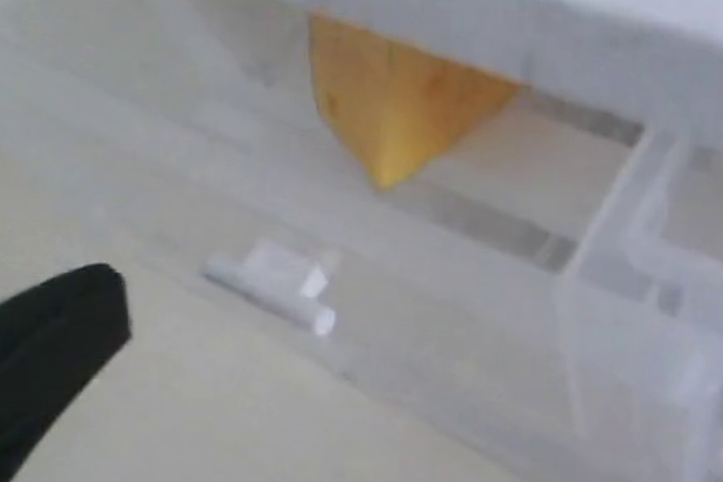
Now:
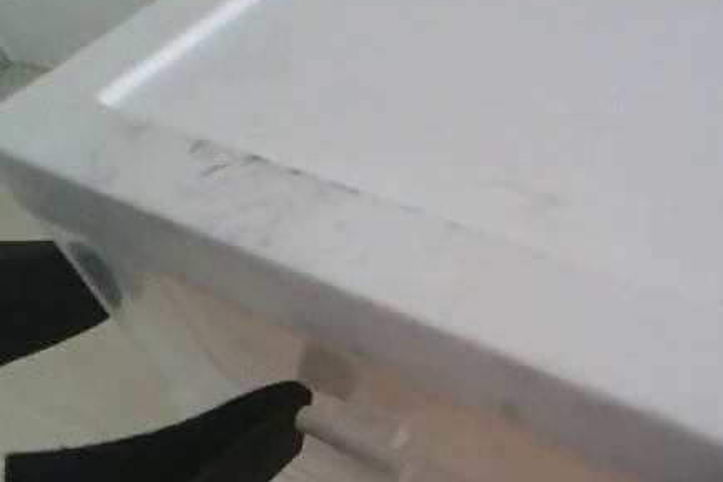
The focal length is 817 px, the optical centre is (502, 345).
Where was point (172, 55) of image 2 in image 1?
out of view
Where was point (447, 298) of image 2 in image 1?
out of view
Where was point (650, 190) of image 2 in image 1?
out of view
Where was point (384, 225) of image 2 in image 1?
out of view
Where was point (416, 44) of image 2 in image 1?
out of view
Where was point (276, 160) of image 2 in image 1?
out of view
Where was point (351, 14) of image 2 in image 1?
out of view
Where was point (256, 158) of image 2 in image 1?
out of view
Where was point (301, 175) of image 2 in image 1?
out of view
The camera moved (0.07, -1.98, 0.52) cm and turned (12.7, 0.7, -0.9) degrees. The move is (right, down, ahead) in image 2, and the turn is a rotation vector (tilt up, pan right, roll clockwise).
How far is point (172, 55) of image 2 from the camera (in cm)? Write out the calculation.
In image 1: out of view, so can't triangulate
Depth ≈ 17.2 cm
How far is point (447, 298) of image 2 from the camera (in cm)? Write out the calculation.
In image 1: out of view, so can't triangulate
Depth ≈ 11.4 cm
